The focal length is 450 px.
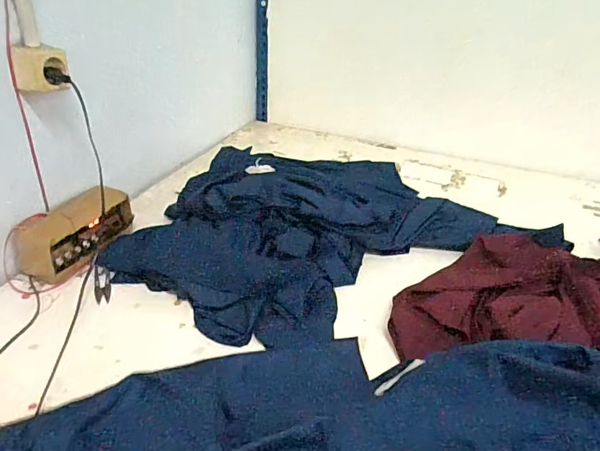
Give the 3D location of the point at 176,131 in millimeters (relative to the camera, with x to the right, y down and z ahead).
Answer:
(-279, -212, 1011)

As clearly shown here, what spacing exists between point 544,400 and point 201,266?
486 mm

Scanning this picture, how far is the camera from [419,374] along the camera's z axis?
0.508 m

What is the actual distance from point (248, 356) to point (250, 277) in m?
0.132

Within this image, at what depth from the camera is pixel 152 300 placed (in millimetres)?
667

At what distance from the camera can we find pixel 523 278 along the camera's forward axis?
62.4 centimetres

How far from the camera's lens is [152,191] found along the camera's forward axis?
947mm

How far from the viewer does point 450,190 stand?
1.029 m

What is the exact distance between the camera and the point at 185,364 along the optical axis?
57.4 centimetres

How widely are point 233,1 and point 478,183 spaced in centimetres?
73.4

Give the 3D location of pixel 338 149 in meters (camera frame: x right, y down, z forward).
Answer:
(0.102, -0.201, 1.182)

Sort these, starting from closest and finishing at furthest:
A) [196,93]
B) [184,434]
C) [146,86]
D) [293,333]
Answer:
1. [184,434]
2. [293,333]
3. [146,86]
4. [196,93]

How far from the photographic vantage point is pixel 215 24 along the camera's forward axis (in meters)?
1.049

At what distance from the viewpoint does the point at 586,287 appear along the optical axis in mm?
614

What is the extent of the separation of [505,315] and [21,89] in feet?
2.403

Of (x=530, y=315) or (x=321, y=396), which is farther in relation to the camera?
(x=530, y=315)

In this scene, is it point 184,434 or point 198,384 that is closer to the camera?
point 184,434

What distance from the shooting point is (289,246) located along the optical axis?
2.366ft

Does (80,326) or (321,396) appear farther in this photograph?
(80,326)

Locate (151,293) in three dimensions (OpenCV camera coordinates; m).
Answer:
(-0.225, 0.103, 0.676)

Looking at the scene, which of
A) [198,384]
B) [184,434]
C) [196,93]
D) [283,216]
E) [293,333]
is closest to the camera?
[184,434]

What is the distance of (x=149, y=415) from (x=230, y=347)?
0.135 metres

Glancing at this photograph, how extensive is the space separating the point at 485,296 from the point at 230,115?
2.686ft
